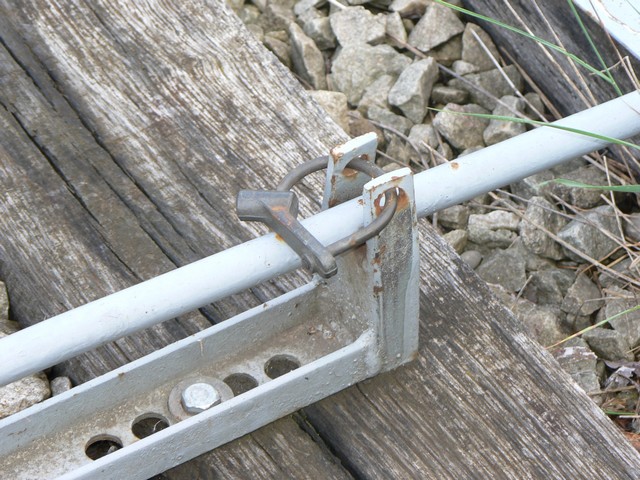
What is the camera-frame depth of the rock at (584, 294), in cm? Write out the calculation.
Opposite edges: (590, 278), (565, 312)
Actual size parallel to the image plane ≈ 2.9 cm
Apparent size = √((590 - 565)² + (312 - 278)²) = 42 px
Focal length ≈ 3280 px
Distance = focal length · actual size / apparent size = 3280 · 2.9 / 42 = 226.5 cm
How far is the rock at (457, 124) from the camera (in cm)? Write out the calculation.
Opposite edges: (432, 121), (488, 121)
Actual size parallel to the image plane ≈ 4.4 cm
Apparent size = 488 - 432 = 56 px
Distance = focal length · actual size / apparent size = 3280 · 4.4 / 56 = 257.7 cm
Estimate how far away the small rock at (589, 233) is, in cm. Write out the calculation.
Opposite edges: (563, 251), (621, 227)
Actual size parallel to the image plane ≈ 4.7 cm
Apparent size = √((621 - 563)² + (251 - 227)²) = 63 px
Distance = focal length · actual size / apparent size = 3280 · 4.7 / 63 = 244.7 cm
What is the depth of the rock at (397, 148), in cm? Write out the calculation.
Opposite edges: (387, 144), (411, 156)
Actual size parallel to the image plane ≈ 1.9 cm
Apparent size = √((411 - 387)² + (156 - 144)²) = 27 px
Distance = focal length · actual size / apparent size = 3280 · 1.9 / 27 = 230.8 cm
